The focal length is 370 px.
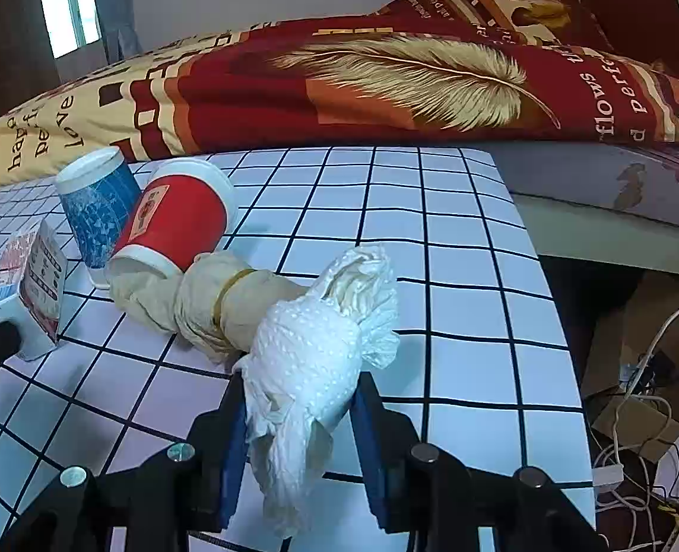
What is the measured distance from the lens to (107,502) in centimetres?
5.5

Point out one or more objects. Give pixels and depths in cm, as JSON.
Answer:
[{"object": "table", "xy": [444, 296], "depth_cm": 20.0}, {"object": "crumpled white tissue", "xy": [314, 373], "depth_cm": 9.7}]

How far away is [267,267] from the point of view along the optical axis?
22.8cm

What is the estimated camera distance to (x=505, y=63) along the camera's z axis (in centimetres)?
35.3

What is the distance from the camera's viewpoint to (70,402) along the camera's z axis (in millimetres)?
151

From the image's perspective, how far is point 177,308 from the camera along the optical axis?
152 mm

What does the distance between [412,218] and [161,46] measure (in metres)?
2.038

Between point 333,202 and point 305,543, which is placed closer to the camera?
point 305,543

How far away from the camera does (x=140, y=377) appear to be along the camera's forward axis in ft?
0.545

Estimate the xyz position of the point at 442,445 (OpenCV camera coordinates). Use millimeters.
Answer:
(44, 69, 135)

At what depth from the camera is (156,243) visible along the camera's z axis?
172mm

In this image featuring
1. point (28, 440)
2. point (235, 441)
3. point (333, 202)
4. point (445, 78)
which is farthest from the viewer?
point (445, 78)

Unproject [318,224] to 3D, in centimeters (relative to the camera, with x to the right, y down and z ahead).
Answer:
(-1.5, -3.7, 26.1)

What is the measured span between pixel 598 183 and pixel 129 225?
1.733 feet

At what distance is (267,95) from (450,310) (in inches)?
12.53

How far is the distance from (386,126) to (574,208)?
0.294m

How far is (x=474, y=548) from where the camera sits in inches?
1.84

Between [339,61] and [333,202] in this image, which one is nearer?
[333,202]
